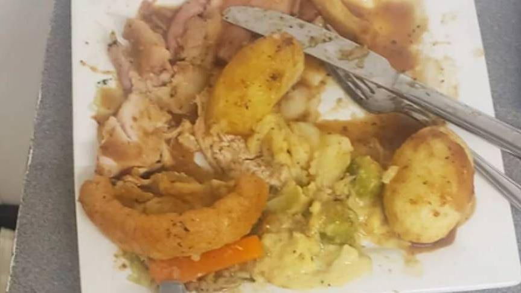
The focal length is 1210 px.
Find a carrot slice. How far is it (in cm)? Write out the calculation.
Position in the image: (206, 261)
Opposite edges: (151, 275), (262, 246)
Size in the image = √((262 − 151)² + (275 − 246)²) = 115 px
Actual size ≈ 6.5 cm
Depth = focal length × actual size ÷ size in the image = 1210 × 6.5 ÷ 115 = 68.4 cm
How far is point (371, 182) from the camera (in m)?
0.718
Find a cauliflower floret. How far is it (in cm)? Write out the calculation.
Position in the image: (331, 159)
Opposite edges: (319, 186), (341, 135)
Size in the image = √((341 − 319)² + (186 − 135)²) = 56 px
Actual size ≈ 3.3 cm
Depth = focal length × actual size ÷ size in the image = 1210 × 3.3 ÷ 56 = 71.3 cm
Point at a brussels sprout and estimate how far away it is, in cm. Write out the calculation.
Position in the image: (337, 223)
Opposite edges: (327, 201), (349, 244)
Size in the image = √((349 − 327)² + (244 − 201)²) = 48 px
Actual size ≈ 2.8 cm
Depth = focal length × actual size ÷ size in the image = 1210 × 2.8 ÷ 48 = 70.6 cm
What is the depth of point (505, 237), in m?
0.721
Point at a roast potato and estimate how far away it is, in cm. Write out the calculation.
Position in the image: (429, 185)
Opposite edges: (415, 242), (445, 127)
Size in the image = √((445 − 415)² + (242 − 127)²) = 119 px
Actual size ≈ 6.9 cm
Depth = focal length × actual size ÷ size in the image = 1210 × 6.9 ÷ 119 = 70.2 cm
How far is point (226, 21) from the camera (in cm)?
76.0
